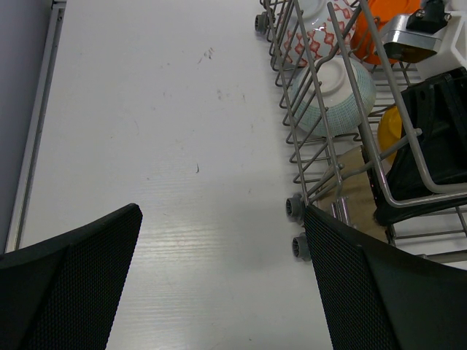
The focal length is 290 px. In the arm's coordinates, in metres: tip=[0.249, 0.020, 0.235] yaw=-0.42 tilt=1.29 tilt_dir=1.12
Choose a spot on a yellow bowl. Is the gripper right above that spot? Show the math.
Yellow bowl: at (390, 127)
Spot straight below the gripper: (211, 262)
Offset right in the image ~ 0.215 m
Offset up in the image ~ 0.155 m
Image right, in the arm's axes = (cos(yaw), sin(yaw)) = (cos(-0.42), sin(-0.42)) = (0.913, -0.408)
Image up, in the arm's axes = (-sin(yaw), cos(yaw)) = (0.408, 0.913)
Move = offset right * image right + offset up * image up = 0.215 * (0.913, -0.408) + 0.155 * (0.408, 0.913) = (0.260, 0.054) m
Goal = tip + move = (0.249, 0.020) + (0.260, 0.054) = (0.509, 0.074) m
Distance to move = sqrt(0.260**2 + 0.054**2) = 0.266 m
Lined up (within 0.02 m)? 0.266 >= 0.02, so no
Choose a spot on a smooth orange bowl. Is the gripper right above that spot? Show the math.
Smooth orange bowl: at (387, 10)
Spot straight below the gripper: (211, 262)
Offset right in the image ~ 0.228 m
Offset up in the image ~ 0.325 m
Image right, in the arm's axes = (cos(yaw), sin(yaw)) = (cos(-0.42), sin(-0.42)) = (0.913, -0.408)
Image up, in the arm's axes = (-sin(yaw), cos(yaw)) = (0.408, 0.913)
Move = offset right * image right + offset up * image up = 0.228 * (0.913, -0.408) + 0.325 * (0.408, 0.913) = (0.341, 0.204) m
Goal = tip + move = (0.249, 0.020) + (0.341, 0.204) = (0.590, 0.224) m
Distance to move = sqrt(0.341**2 + 0.204**2) = 0.397 m
Lined up (within 0.02 m)? 0.397 >= 0.02, so no
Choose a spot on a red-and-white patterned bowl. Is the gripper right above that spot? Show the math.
Red-and-white patterned bowl: at (317, 18)
Spot straight below the gripper: (211, 262)
Offset right in the image ~ 0.125 m
Offset up in the image ~ 0.298 m
Image right, in the arm's axes = (cos(yaw), sin(yaw)) = (cos(-0.42), sin(-0.42)) = (0.913, -0.408)
Image up, in the arm's axes = (-sin(yaw), cos(yaw)) = (0.408, 0.913)
Move = offset right * image right + offset up * image up = 0.125 * (0.913, -0.408) + 0.298 * (0.408, 0.913) = (0.236, 0.221) m
Goal = tip + move = (0.249, 0.020) + (0.236, 0.221) = (0.485, 0.241) m
Distance to move = sqrt(0.236**2 + 0.221**2) = 0.323 m
Lined up (within 0.02 m)? 0.323 >= 0.02, so no
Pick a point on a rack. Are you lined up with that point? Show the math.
Rack: at (317, 170)
Spot straight below the gripper: (211, 262)
Offset right in the image ~ 0.149 m
Offset up in the image ~ 0.130 m
Image right, in the arm's axes = (cos(yaw), sin(yaw)) = (cos(-0.42), sin(-0.42)) = (0.913, -0.408)
Image up, in the arm's axes = (-sin(yaw), cos(yaw)) = (0.408, 0.913)
Move = offset right * image right + offset up * image up = 0.149 * (0.913, -0.408) + 0.130 * (0.408, 0.913) = (0.189, 0.058) m
Goal = tip + move = (0.249, 0.020) + (0.189, 0.058) = (0.438, 0.078) m
Distance to move = sqrt(0.189**2 + 0.058**2) = 0.198 m
Lined up (within 0.02 m)? 0.198 >= 0.02, so no
